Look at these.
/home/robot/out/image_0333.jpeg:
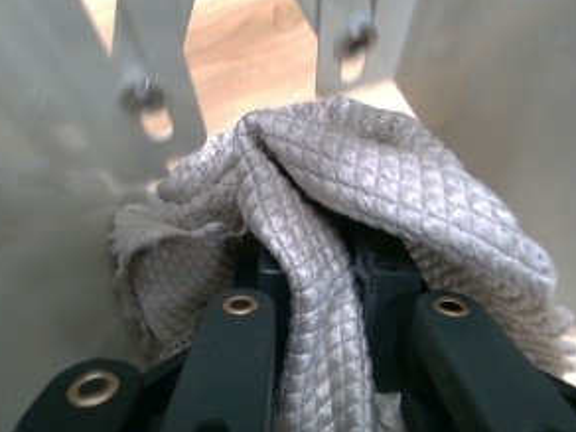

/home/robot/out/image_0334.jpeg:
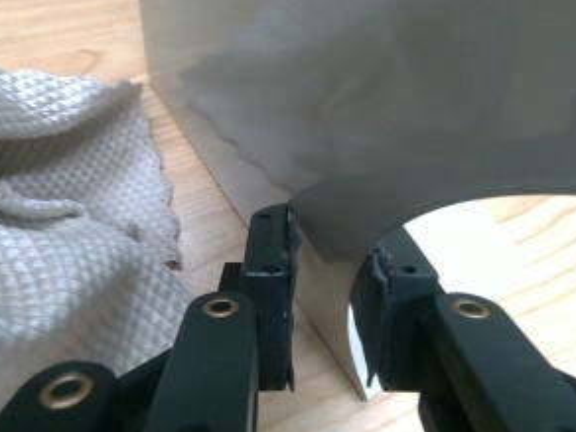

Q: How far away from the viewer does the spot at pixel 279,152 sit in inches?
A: 3.5 in.
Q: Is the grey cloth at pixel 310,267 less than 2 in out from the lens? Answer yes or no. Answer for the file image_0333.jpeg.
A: No.
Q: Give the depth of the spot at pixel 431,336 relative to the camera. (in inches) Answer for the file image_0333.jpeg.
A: 2.6 in.
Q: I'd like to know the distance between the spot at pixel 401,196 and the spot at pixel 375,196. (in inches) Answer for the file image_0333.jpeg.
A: 0.2 in.
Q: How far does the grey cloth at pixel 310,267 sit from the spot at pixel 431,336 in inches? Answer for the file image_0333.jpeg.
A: 0.9 in.
